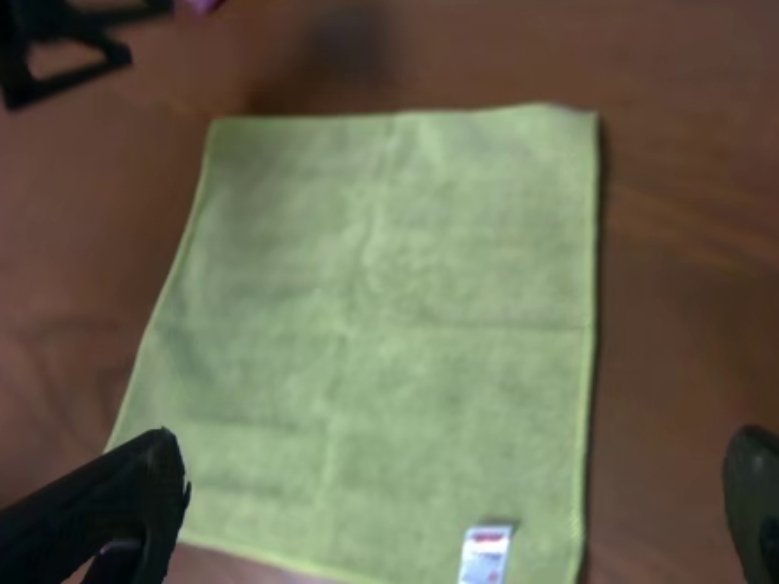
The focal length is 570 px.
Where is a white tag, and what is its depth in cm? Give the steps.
Pixel: (487, 542)
Opposite edges: (462, 551), (507, 557)
Apparent size = √((507 − 462)² + (557 − 551)²) = 45 px
Physical size ≈ 2.3 cm
Distance = focal length × physical size ÷ apparent size = 570 × 2.3 ÷ 45 = 29.1 cm
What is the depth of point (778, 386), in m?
0.28
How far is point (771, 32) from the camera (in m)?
0.37
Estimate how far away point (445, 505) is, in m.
0.30
